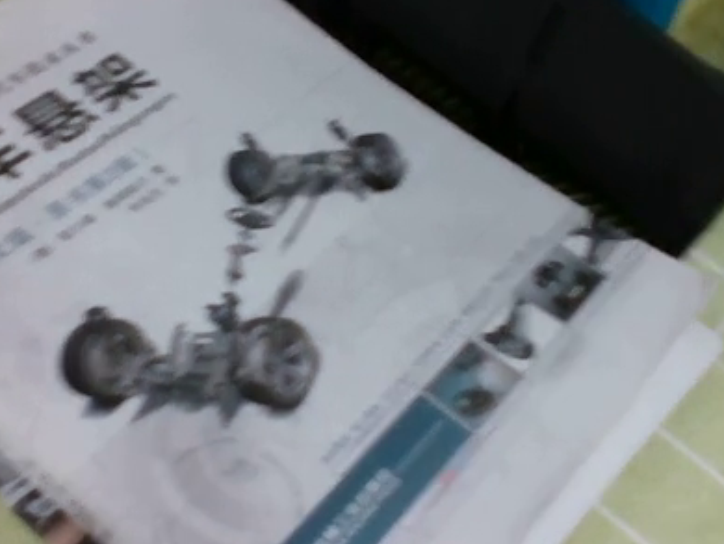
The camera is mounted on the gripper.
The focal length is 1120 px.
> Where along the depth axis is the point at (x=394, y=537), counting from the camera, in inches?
12.3
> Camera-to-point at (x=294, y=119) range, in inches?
15.8
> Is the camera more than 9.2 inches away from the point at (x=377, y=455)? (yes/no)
yes
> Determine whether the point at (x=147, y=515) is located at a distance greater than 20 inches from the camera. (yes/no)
no
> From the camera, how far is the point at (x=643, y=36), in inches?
14.0
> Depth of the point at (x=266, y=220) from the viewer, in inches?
14.7
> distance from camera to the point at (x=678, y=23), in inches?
16.0
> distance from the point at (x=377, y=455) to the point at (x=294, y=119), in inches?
5.3
